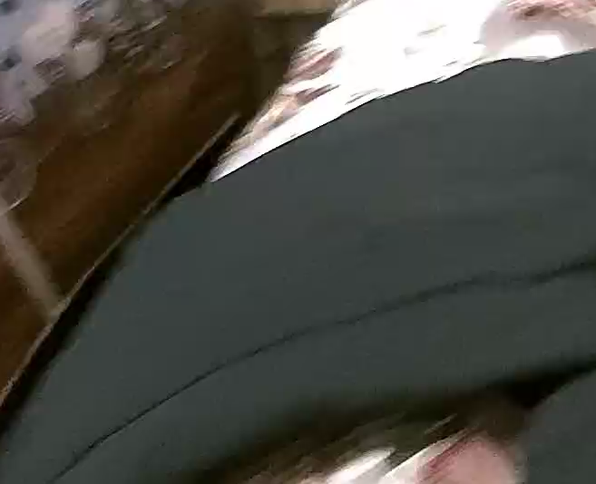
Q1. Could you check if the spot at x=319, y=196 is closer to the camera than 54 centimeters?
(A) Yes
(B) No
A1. (A)

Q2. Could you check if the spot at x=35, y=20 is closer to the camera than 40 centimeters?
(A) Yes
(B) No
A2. (B)

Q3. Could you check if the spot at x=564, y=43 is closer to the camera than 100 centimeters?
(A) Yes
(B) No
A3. (A)

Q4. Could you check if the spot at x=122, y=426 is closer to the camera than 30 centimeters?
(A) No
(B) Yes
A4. (B)

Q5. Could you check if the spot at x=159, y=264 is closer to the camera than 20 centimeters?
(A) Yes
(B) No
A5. (B)

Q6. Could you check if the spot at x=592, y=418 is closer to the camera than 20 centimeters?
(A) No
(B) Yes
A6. (B)

